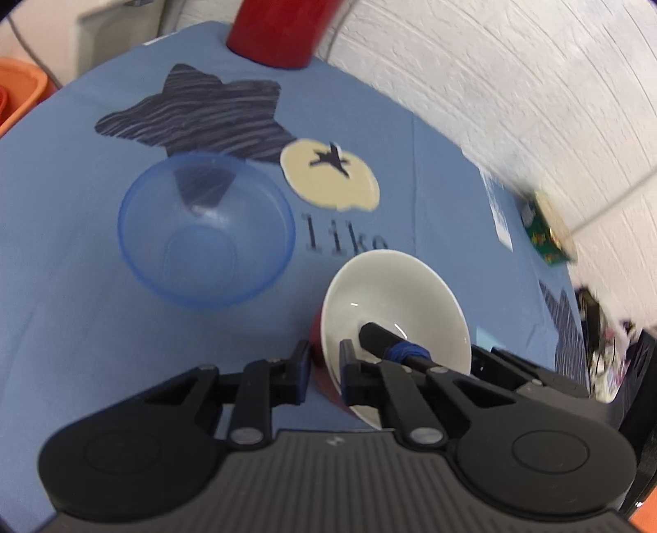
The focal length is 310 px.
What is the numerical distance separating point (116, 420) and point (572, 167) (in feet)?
2.353

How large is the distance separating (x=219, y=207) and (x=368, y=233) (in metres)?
0.132

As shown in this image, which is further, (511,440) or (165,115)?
(165,115)

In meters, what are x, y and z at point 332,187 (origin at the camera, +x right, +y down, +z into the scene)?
(-0.007, -0.080, 0.280)

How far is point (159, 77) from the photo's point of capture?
0.242 metres

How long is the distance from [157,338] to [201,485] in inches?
5.39

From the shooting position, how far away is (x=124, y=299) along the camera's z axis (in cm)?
15.1

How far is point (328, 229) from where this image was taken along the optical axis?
0.829ft

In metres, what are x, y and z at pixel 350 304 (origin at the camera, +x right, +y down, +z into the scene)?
(0.007, 0.020, 0.193)

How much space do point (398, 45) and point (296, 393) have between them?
0.516 m

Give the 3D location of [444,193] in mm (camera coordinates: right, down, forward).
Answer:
(139, -106, 383)

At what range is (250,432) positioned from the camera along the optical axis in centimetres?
6.1

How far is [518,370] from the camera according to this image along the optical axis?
16.8cm

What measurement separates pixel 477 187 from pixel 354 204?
289mm

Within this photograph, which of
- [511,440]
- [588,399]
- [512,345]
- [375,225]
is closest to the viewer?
[511,440]

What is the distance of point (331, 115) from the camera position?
13.57 inches

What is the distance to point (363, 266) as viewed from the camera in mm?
184

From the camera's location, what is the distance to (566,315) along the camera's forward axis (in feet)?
1.441

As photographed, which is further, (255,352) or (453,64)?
(453,64)

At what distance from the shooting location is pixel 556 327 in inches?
15.50

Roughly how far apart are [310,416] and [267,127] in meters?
0.263

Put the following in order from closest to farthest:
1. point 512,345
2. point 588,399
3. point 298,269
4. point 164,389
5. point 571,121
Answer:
point 164,389, point 588,399, point 298,269, point 512,345, point 571,121

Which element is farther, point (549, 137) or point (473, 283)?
point (549, 137)
